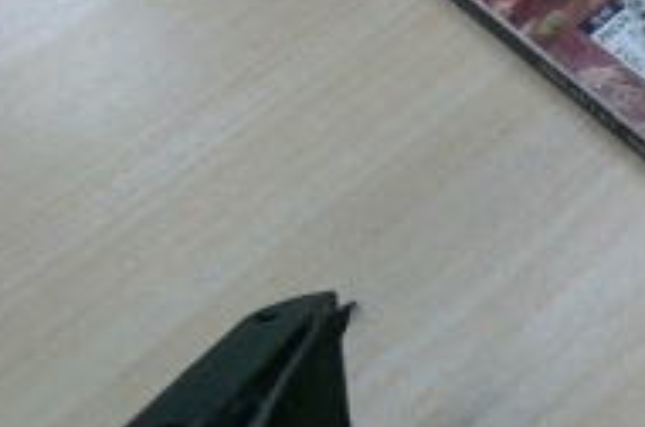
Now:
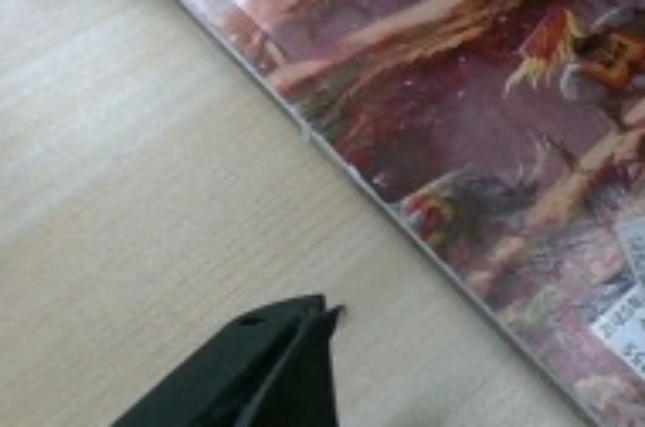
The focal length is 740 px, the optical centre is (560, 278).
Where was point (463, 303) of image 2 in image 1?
[489, 34]
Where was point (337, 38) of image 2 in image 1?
out of view
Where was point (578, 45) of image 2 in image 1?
out of view
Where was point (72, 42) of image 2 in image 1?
out of view
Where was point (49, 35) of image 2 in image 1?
out of view
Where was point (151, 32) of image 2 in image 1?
out of view
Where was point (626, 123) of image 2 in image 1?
out of view
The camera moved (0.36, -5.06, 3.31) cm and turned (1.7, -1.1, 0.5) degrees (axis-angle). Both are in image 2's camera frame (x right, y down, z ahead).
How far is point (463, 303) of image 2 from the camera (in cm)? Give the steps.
Same point in image 1: (489, 34)
Lens distortion: small
Without the rotation = (489, 34) rotated by (-1.7, 1.1, -0.5) degrees = (502, 59)
Parallax in y = 59 - 303 = -244 px
Pixels from centre = 59 - 278 = -219 px
Depth = (focal length × move down - pixels from centre × move ahead) / parallax = (740 × (-5.06) - (-219) × 3.31) / (-244) = (-3744.4 - (-724.89)) / (-244) = -3019.51 / (-244) = 12.4 cm
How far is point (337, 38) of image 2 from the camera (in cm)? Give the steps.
Same point in image 1: out of view, so can't triangulate
Depth ≈ 14.3 cm
